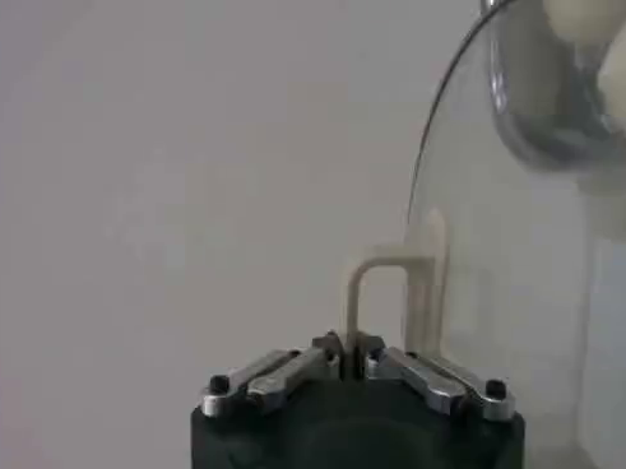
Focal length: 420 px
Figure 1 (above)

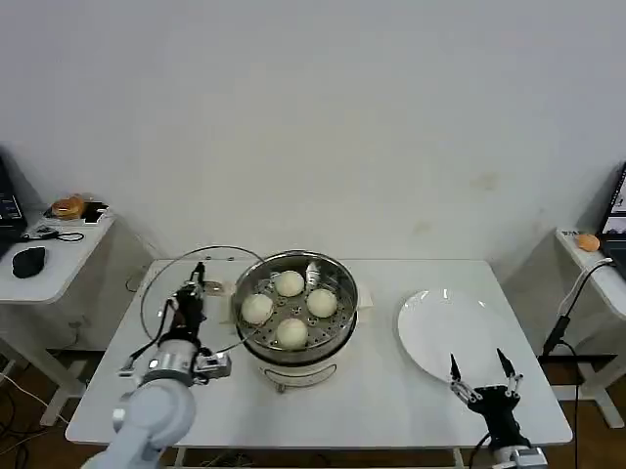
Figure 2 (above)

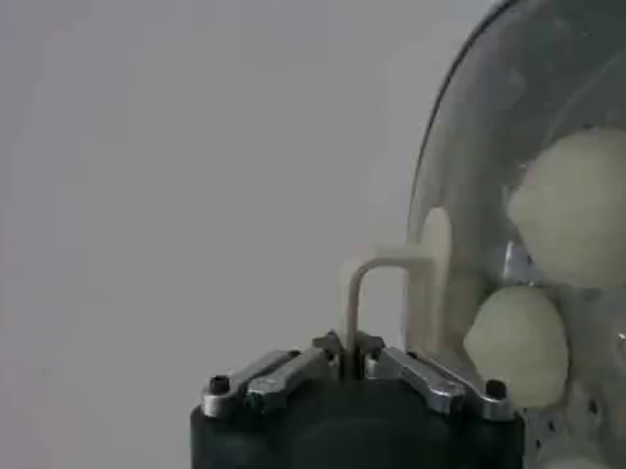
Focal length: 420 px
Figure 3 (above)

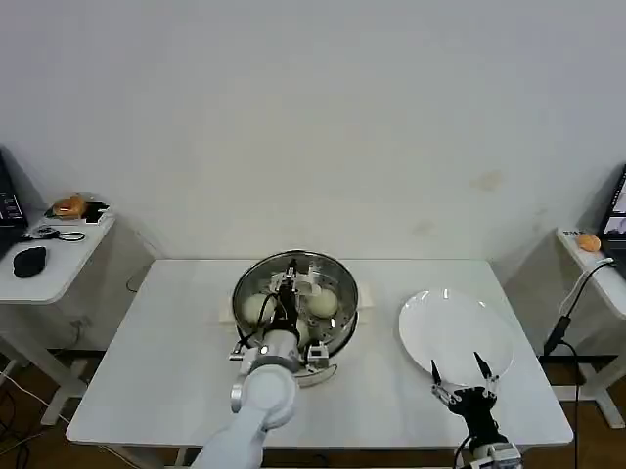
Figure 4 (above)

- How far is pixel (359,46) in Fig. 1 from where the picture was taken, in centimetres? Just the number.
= 53
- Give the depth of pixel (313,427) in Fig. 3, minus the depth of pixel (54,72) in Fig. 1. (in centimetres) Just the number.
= -44
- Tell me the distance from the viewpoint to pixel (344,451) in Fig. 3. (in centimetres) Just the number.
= 11
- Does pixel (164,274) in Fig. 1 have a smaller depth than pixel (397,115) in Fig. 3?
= No
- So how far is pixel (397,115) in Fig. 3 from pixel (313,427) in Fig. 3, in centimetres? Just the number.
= 45
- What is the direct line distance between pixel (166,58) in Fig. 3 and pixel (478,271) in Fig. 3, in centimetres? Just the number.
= 42
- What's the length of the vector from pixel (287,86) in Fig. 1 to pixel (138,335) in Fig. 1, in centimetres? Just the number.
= 43
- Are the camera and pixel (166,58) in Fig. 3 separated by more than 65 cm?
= No
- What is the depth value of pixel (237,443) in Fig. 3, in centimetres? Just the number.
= 11
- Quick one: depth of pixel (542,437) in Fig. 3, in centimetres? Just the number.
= 26
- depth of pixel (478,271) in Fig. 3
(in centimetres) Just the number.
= 32
